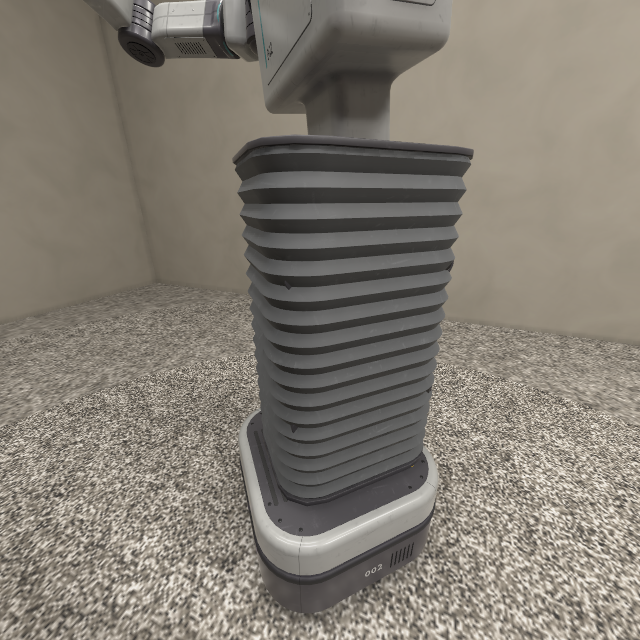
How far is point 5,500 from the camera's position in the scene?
0.908 meters

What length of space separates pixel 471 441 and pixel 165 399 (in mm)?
1371

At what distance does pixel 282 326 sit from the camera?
18.91 inches

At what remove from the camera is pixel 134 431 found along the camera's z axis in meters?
1.184

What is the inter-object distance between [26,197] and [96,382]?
1.910 m

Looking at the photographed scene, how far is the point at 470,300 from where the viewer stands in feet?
7.227

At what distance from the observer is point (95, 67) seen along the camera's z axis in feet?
8.481

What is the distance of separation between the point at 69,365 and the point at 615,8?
352.0cm

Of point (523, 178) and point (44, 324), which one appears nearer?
point (523, 178)

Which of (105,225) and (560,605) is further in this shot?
(105,225)

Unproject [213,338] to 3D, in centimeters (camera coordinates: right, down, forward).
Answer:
(-74.9, 13.0, 201.1)

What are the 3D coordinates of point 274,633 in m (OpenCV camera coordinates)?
(-0.099, 0.685, 0.625)

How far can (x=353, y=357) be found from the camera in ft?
1.713

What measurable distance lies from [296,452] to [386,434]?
211mm

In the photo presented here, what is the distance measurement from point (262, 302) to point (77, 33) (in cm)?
363.4

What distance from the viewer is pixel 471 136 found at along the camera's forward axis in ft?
6.102

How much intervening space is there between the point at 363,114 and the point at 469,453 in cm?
114.8

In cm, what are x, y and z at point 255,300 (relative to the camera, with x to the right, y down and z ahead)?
(-13.0, -3.9, 57.6)

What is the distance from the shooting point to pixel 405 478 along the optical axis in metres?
0.691

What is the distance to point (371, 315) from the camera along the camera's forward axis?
502 millimetres

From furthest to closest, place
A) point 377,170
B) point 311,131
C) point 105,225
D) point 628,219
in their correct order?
point 105,225 → point 628,219 → point 311,131 → point 377,170

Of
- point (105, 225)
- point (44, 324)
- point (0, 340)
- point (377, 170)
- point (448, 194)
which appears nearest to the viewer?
point (377, 170)

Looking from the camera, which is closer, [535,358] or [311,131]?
[311,131]
